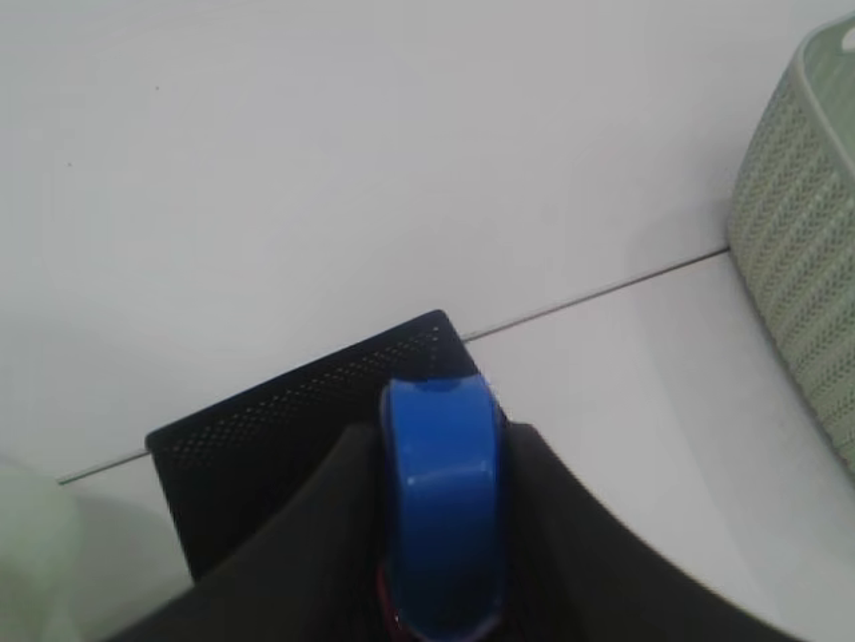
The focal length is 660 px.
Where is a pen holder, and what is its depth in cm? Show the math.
Location: (287, 413)
Endpoints: (169, 510), (426, 313)
Size in the image = sqrt((426 - 169)**2 + (510 - 313)**2) = 324 px
True size ~ 6.8 cm
Depth = focal length * true size / size in the image = 660 * 6.8 / 324 = 13.9 cm
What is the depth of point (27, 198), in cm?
29.2
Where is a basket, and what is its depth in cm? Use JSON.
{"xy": [803, 254], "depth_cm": 23.5}
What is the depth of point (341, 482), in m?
0.095
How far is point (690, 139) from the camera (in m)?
0.332
